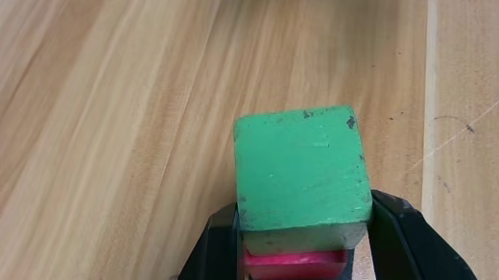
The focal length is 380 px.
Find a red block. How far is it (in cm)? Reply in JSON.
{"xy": [319, 265], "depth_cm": 14.3}
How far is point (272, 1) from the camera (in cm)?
25.6
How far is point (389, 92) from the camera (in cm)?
22.5
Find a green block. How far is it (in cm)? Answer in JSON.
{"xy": [304, 194], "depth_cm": 11.5}
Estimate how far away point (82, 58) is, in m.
0.24
